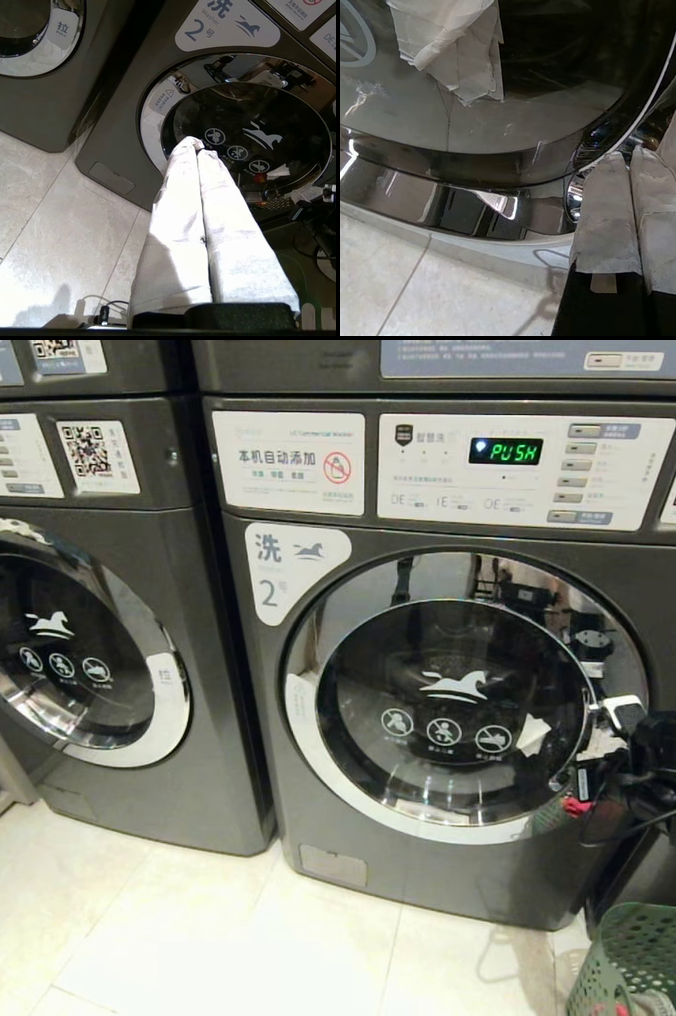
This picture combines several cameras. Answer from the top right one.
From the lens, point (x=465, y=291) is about 67 centimetres away.
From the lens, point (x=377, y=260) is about 71 centimetres away.
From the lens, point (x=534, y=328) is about 64 centimetres away.
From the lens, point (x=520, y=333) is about 64 centimetres away.
